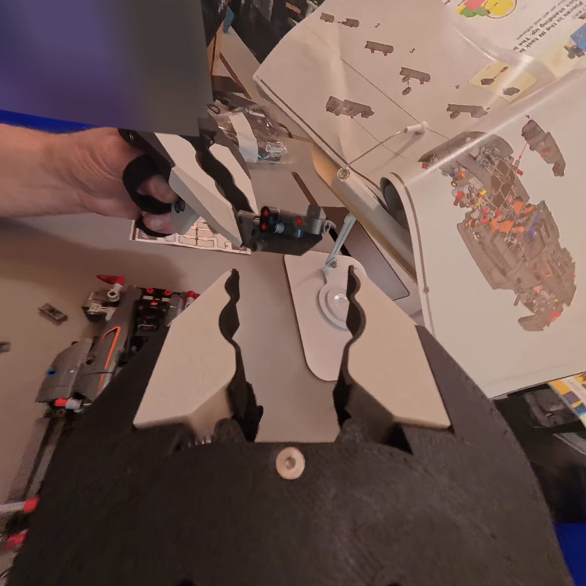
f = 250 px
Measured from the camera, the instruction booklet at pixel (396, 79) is 27 cm away.
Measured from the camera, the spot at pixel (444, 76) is 26 cm away.
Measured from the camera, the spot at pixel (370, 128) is 27 cm away.
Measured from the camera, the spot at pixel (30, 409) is 20 cm away.
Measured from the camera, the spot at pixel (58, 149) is 20 cm away.
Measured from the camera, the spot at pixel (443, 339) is 21 cm away.
